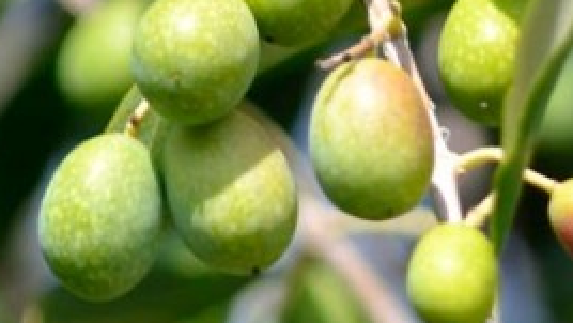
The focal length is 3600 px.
Q1. Would a 0.039 m slot accommodate the green olive @ <101, 217> widthwise?
A1. yes

Q2. How wide must the gripper open to fit around the unripe olive @ <231, 191>? Use a full sentence.
A2. For the unripe olive @ <231, 191>, the width is 0.016 m.

Q3. At what distance from the camera does the green olive @ <101, 217> appear? Use a full sentence.
A3. In this image, the depth of the green olive @ <101, 217> is roughly 0.457 m.

Q4. Give me the range from the camera to the unripe olive @ <231, 191>. Use a full sentence.
A4. The camera is separated from the unripe olive @ <231, 191> by 0.453 m.

